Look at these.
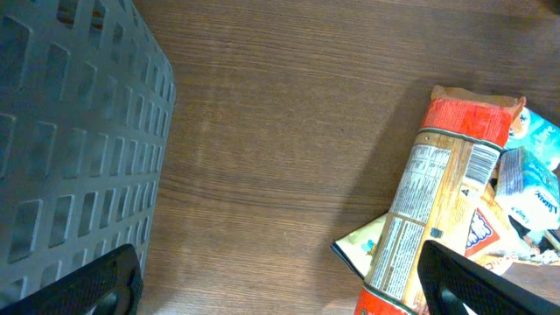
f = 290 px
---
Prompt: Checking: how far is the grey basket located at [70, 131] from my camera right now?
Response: approx. 0.155 m

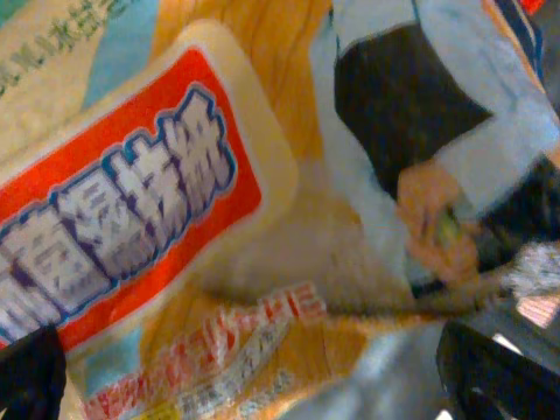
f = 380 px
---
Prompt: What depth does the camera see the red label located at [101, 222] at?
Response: approx. 0.084 m

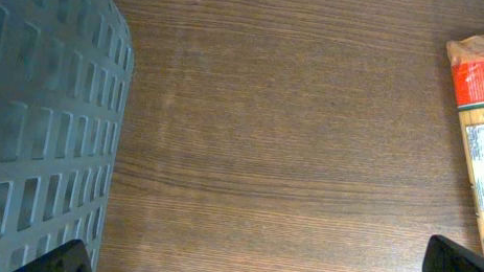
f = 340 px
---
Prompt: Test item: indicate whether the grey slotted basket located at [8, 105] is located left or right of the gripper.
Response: left

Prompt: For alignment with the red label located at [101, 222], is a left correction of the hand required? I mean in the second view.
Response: yes

